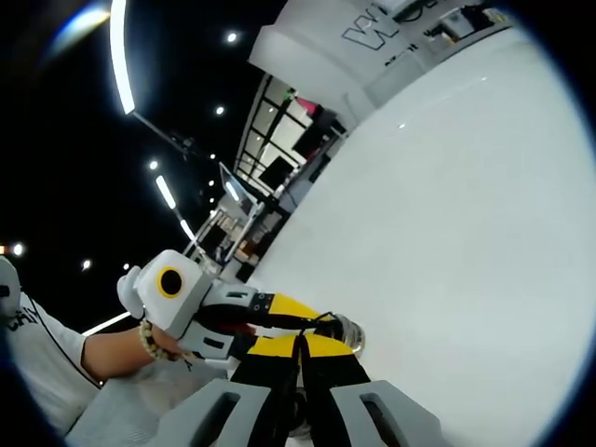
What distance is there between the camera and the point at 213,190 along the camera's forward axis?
15.167ft

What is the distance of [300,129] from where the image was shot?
322.4 centimetres

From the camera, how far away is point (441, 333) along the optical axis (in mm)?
78

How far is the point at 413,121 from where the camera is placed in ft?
1.023

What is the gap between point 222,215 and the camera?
4.717 m

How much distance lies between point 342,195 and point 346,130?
219.3 centimetres

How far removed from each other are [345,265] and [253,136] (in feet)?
14.276

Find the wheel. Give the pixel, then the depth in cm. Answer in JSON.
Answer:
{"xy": [346, 332], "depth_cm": 11.7}

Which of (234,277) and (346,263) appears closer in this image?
(346,263)

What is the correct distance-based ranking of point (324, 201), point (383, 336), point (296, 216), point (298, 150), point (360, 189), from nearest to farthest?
point (383, 336)
point (360, 189)
point (324, 201)
point (296, 216)
point (298, 150)

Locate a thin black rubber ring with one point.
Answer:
(326, 316)

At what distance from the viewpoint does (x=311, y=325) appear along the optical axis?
0.458 feet

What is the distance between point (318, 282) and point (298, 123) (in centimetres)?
353.8

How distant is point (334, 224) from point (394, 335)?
0.233 metres

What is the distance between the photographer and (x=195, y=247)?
468.5cm

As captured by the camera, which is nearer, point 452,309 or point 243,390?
point 243,390

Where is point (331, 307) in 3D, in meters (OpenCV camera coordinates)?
(0.030, 0.071, 0.184)

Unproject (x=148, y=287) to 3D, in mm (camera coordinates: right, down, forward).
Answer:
(-129, 43, 126)

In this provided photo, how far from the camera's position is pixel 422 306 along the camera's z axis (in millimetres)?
102
